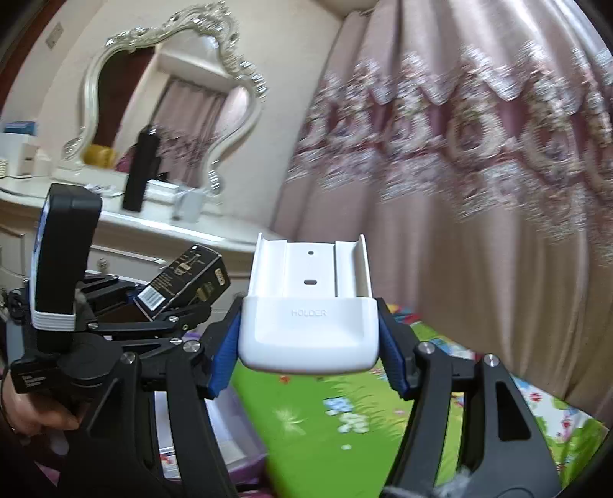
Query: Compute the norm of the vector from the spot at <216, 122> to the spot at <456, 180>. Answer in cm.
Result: Approximately 367 centimeters.
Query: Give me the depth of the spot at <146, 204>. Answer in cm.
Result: Maybe 61 centimeters.
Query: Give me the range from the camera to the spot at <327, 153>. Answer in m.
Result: Maybe 0.88 meters.
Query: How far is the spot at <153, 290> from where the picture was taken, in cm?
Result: It's about 16 centimeters away.
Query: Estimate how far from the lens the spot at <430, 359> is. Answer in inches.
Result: Estimated at 3 inches.
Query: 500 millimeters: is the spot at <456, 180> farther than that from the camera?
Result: Yes.
